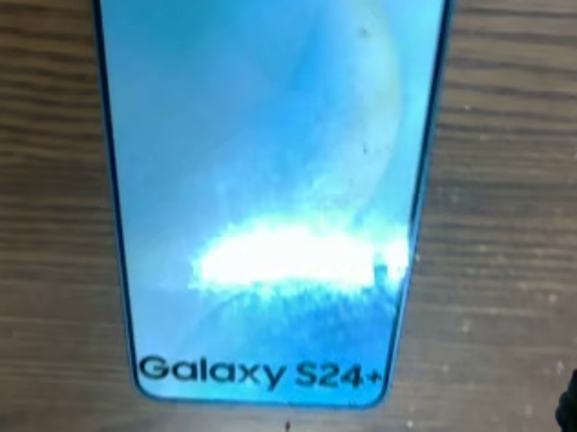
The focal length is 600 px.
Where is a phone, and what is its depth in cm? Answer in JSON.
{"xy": [265, 174], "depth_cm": 13.8}
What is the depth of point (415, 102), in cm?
12.9
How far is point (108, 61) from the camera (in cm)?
12.9
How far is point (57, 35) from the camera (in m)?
0.137
